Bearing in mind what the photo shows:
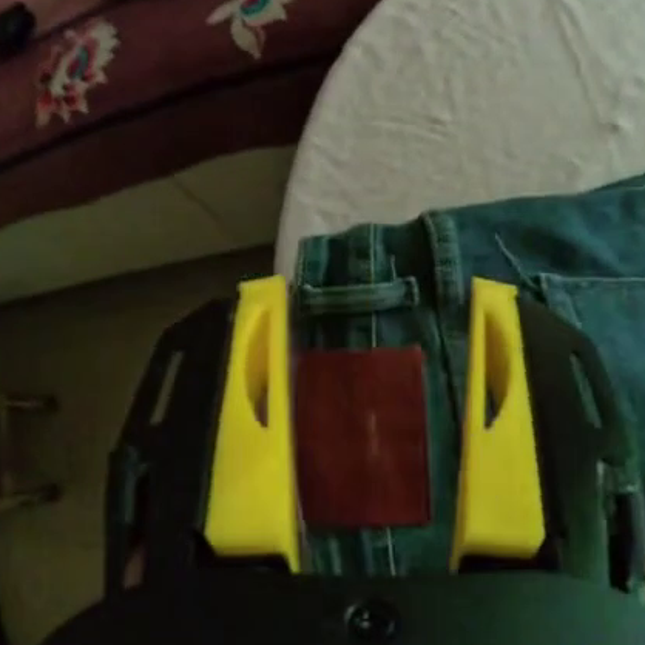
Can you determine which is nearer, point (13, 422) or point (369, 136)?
point (369, 136)

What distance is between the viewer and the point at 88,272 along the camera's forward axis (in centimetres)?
117.1

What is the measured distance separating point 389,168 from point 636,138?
24.3cm

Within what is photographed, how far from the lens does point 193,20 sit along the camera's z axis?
21.60 inches

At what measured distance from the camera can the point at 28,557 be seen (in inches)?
54.32

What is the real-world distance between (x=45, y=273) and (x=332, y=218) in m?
1.13

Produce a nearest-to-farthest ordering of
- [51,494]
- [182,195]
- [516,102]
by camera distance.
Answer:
[516,102] → [182,195] → [51,494]

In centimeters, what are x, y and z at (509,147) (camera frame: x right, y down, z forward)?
(16.5, -15.5, 34.0)

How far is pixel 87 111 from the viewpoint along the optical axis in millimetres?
575

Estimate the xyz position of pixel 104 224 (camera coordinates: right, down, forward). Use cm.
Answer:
(-48.8, -20.7, 88.5)

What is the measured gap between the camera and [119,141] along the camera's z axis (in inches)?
24.09

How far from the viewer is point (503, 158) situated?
0.34m

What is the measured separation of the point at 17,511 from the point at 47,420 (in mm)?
425

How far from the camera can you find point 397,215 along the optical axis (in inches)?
13.74

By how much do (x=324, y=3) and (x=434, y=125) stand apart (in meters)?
0.32

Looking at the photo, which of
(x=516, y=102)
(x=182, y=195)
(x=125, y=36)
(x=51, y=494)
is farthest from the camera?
(x=51, y=494)

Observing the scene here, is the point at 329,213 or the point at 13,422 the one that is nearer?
the point at 329,213

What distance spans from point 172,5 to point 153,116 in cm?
20.3

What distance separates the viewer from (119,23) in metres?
0.59

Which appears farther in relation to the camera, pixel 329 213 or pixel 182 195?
pixel 182 195

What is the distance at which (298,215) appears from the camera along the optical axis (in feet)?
1.21

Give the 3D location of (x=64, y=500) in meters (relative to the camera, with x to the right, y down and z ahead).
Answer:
(-0.960, 0.658, 1.383)

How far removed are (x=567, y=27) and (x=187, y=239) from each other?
36.61 inches
